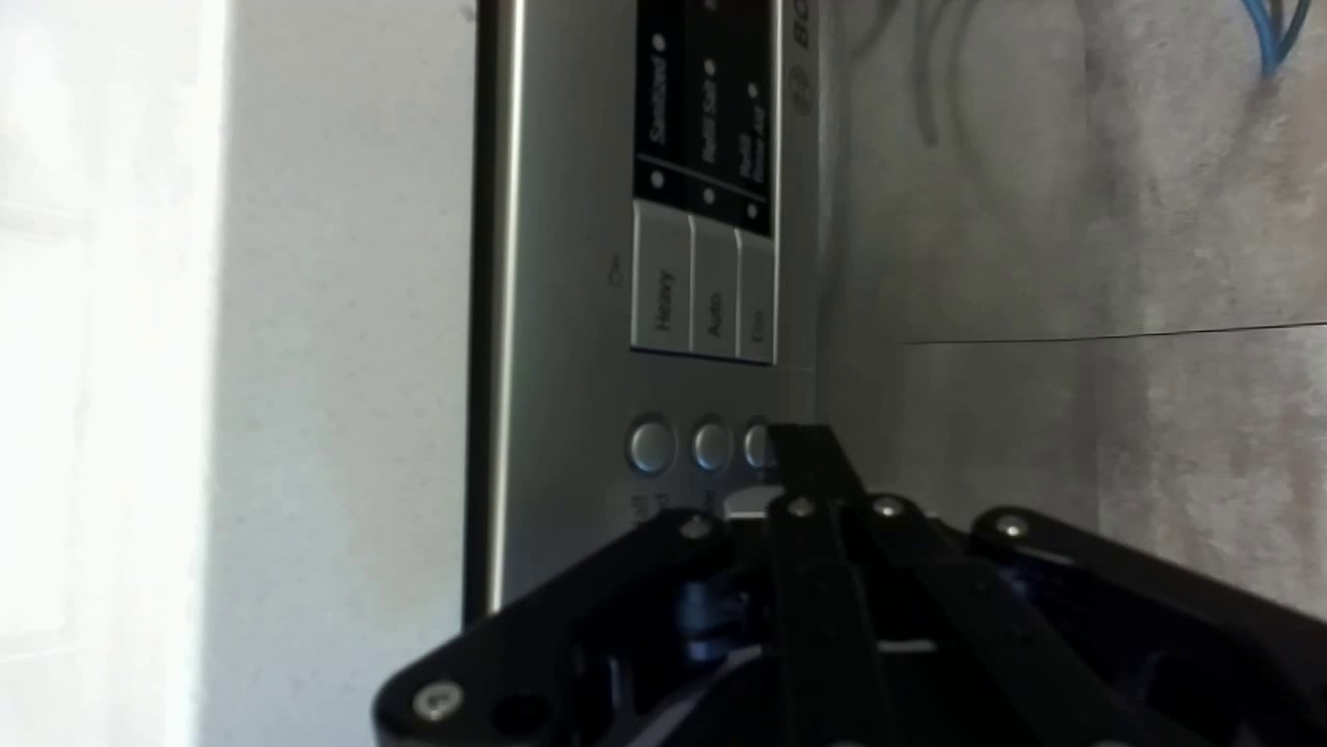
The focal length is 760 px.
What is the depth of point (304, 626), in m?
0.101
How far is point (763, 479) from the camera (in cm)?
17.2
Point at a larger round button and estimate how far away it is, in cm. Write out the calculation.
Position in the image: (651, 442)
Edges: (651, 420), (651, 474)
Span in pixels = 474 - 420 = 54 px
Actual span ≈ 1.0 cm
Depth = focal length · actual span / span in pixels = 760 · 1.0 / 54 = 14.1 cm
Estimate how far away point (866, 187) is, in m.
0.967
